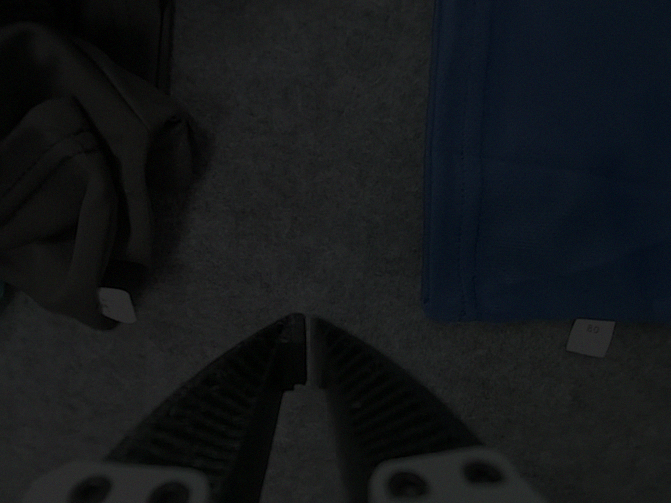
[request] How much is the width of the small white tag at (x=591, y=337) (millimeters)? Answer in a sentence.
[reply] I'd say 16 millimetres.
